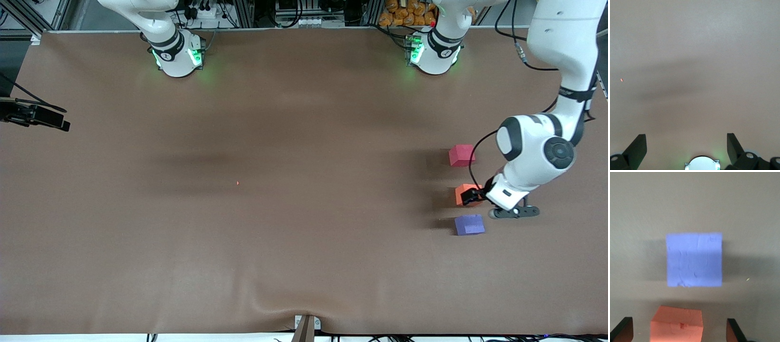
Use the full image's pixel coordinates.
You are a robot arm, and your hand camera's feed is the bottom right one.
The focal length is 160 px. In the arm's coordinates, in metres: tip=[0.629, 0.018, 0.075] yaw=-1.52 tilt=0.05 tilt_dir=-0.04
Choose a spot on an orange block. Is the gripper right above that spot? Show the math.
Orange block: at (677, 336)
Where the gripper would land: (682, 311)
Error right in the image ≈ -0.005 m
Error up in the image ≈ -0.019 m
Image right, in the arm's axes = (cos(yaw), sin(yaw)) = (cos(-1.52), sin(-1.52)) = (0.051, -0.999)
Image up, in the arm's axes = (-sin(yaw), cos(yaw)) = (0.999, 0.051)
Move = error right · image right + error up · image up = -0.005 · (0.051, -0.999) + (-0.019) · (0.999, 0.051) = (-0.019, 0.004) m
Goal = tip + move = (0.629, 0.018) + (-0.019, 0.004) = (0.610, 0.022) m
Length of the move = √((-0.019)² + 0.004²) = 0.019 m
Lined up (within 0.02 m)? 0.019 < 0.02, so yes
